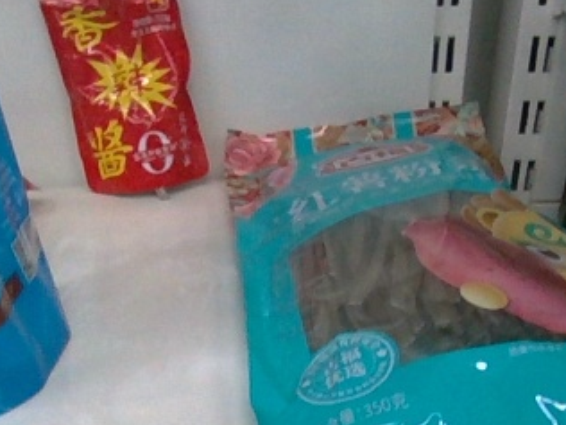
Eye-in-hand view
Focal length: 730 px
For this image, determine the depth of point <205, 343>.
Looks like 35.7 cm.
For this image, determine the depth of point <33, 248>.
Looks like 35.0 cm.
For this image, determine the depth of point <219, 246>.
Looks like 46.8 cm.
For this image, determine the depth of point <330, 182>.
Looks like 46.7 cm.
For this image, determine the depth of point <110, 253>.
Looks like 46.3 cm.
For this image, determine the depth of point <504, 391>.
Looks like 26.0 cm.
